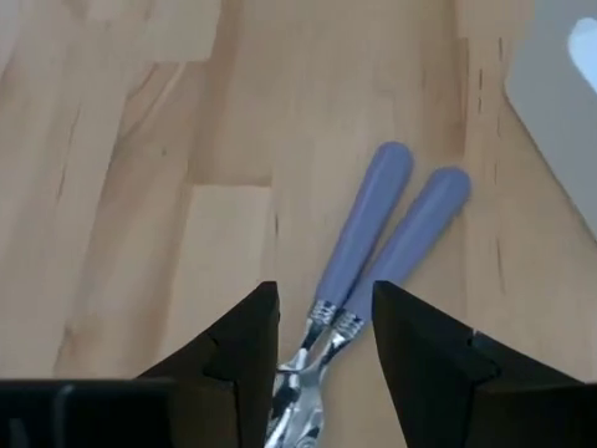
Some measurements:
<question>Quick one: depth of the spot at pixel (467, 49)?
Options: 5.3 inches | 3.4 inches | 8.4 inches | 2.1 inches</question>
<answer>8.4 inches</answer>
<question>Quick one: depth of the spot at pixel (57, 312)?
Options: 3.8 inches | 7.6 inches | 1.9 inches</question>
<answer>7.6 inches</answer>
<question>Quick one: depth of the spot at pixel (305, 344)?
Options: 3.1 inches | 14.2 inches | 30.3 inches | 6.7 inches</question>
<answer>6.7 inches</answer>
